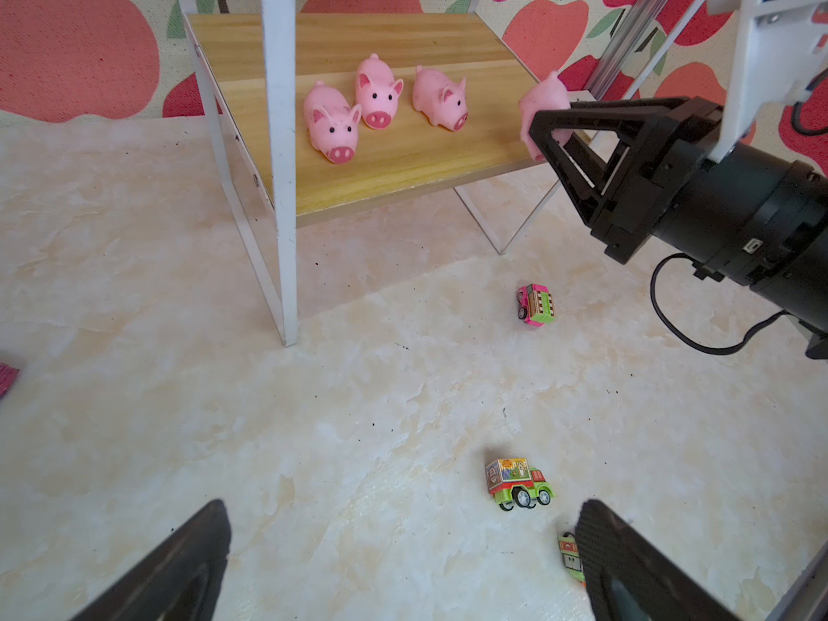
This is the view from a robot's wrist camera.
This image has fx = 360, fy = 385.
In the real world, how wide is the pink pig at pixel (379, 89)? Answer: 3.0 cm
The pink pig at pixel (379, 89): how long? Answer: 4.3 cm
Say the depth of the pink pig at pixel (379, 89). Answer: 24.5 cm
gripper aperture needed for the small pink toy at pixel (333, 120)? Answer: 3.8 cm
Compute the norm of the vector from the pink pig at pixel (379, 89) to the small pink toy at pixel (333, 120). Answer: 4.9 cm
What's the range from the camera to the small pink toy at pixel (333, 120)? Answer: 22.0 cm
